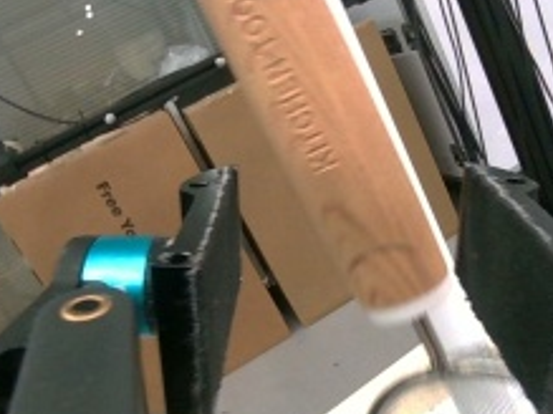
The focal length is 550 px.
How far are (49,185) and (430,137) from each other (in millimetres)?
1388

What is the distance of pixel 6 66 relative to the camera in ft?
7.848

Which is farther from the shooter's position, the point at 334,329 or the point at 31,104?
the point at 31,104

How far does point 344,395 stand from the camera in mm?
1714

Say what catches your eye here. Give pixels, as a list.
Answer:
- wooden handle (304, 102)

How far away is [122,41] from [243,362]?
1.520 m

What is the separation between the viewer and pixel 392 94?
6.681 feet

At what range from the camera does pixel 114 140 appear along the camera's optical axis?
1793 millimetres

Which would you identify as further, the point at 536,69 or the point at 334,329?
the point at 334,329

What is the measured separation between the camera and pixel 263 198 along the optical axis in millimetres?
1957

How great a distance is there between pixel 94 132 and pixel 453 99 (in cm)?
120.3

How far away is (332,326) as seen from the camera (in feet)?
6.799

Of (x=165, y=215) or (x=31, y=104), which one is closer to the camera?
(x=165, y=215)

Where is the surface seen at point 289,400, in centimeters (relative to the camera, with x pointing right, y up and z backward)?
(4.3, -63.5, -182.7)

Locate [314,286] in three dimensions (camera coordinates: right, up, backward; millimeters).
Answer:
(144, -297, -2069)

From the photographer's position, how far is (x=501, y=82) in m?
1.315

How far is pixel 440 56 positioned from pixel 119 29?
1455 mm

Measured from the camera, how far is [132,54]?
2.530 m
